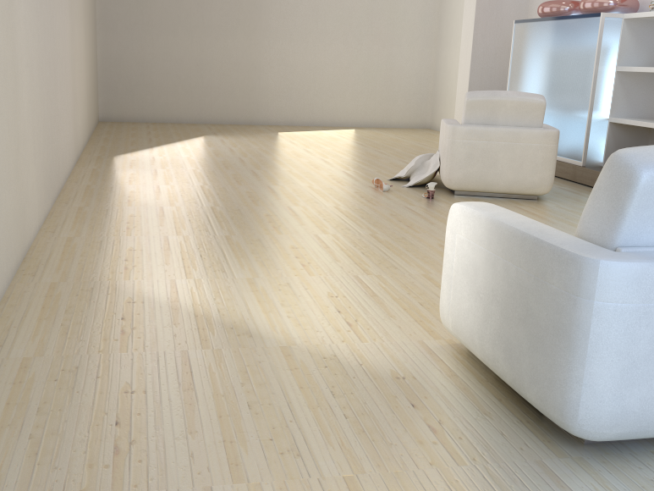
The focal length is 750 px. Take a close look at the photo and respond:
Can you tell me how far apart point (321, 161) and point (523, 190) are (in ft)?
8.32

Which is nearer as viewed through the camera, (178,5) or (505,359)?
(505,359)

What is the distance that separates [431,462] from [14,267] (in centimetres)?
233

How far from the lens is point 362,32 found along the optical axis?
1205cm

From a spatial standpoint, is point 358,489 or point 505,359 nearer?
point 358,489

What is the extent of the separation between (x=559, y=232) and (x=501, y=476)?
723 millimetres

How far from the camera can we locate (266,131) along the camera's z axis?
10963 mm

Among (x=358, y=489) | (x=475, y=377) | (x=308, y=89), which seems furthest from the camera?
(x=308, y=89)

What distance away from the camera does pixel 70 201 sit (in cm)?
523

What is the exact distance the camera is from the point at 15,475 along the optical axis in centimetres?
185

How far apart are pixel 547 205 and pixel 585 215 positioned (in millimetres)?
3939

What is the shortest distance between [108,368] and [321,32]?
33.3ft

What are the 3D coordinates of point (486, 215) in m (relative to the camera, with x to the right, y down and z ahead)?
(0.52, -0.10, 2.47)

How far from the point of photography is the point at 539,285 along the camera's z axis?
215cm

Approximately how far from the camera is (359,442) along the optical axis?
6.91 feet

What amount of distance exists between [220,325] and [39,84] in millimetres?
2361

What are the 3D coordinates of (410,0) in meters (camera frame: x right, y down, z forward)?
(1.34, -3.94, 12.12)

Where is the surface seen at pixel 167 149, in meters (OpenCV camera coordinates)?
(-1.80, -1.08, 8.40)

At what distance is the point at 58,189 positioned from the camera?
547cm

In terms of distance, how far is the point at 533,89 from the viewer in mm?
8037

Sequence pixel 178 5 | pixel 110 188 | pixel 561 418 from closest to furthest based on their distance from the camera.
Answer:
1. pixel 561 418
2. pixel 110 188
3. pixel 178 5

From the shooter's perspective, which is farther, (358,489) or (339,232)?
(339,232)

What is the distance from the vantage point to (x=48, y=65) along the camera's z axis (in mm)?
4940
